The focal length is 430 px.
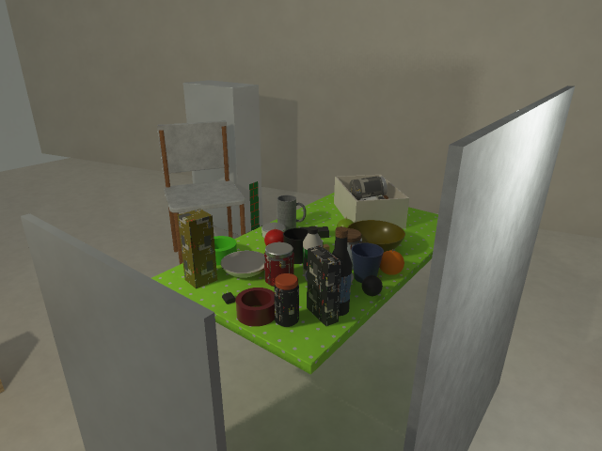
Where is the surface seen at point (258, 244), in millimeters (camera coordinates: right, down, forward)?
(-147, 66, 1470)

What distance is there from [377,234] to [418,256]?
17.0 centimetres

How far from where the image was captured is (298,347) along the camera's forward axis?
3.238 feet

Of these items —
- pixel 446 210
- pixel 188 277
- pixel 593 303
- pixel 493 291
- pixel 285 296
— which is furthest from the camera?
pixel 593 303

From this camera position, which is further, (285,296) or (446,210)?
(285,296)

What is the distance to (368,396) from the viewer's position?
5.730ft

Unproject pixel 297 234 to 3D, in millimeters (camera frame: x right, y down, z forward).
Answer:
(-11, 29, 1403)

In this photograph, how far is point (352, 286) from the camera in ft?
4.038

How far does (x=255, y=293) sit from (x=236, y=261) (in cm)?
23.8

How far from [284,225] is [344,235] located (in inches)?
22.41

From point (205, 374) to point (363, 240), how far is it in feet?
3.030

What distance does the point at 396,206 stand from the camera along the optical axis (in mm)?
1561

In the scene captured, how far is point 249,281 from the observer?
1.250 metres

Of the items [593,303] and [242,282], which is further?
[593,303]

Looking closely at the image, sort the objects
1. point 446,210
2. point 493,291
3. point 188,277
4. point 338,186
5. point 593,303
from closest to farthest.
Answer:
point 446,210
point 493,291
point 188,277
point 338,186
point 593,303

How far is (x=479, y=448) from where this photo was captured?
1531 mm

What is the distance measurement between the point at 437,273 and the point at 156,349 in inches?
19.12

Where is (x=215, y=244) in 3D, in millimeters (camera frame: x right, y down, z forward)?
(-280, 63, 1408)

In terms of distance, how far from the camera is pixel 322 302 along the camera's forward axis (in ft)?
3.440

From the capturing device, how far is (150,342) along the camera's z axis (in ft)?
2.443

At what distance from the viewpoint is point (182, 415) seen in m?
0.757

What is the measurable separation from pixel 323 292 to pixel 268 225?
55.5cm

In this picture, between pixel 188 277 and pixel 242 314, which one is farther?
pixel 188 277
